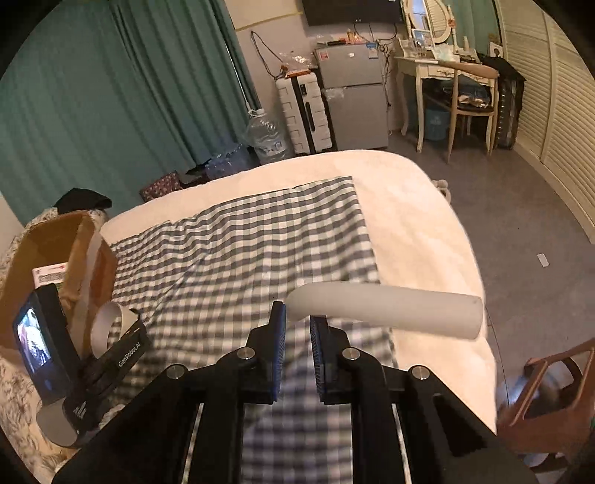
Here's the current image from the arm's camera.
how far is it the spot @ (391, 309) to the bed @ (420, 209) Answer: 0.189 meters
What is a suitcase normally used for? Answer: Carrying belongings when travelling
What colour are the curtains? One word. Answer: Green
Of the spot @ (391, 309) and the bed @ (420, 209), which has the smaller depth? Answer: the spot @ (391, 309)
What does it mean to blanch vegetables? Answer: Boil briefly, then cool quickly
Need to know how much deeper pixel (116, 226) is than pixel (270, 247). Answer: 0.181 meters
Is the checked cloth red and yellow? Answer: No, it's dark and white.
